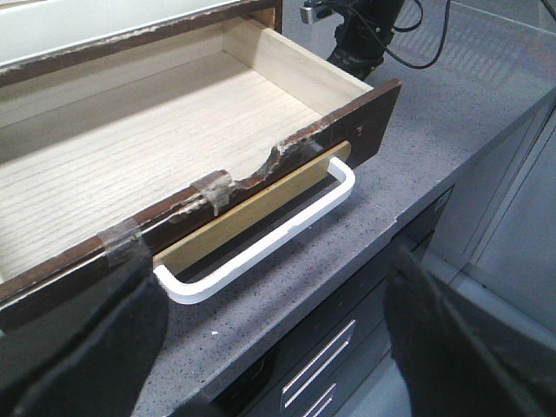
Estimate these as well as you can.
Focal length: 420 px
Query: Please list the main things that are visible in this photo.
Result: The photo shows an open wooden drawer-like box with a white handle, a speckled grey countertop, a black cable, and dark cabinet fronts with metal handles.
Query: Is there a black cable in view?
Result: Yes, a black cable is visible near the top of the photo.
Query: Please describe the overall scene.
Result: A drawer-like box with a pale wooden interior, a dark brown front and a white handle rests on a speckled grey countertop. Some clear tape is stuck along its front edge, and a black cable lies behind it. Below the countertop are dark cabinet fronts with metal handles, and blurred dark gripper parts appear in the foreground.
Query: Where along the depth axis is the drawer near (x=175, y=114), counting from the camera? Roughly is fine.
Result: About 41 cm.
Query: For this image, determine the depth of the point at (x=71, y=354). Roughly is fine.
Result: About 8 cm.
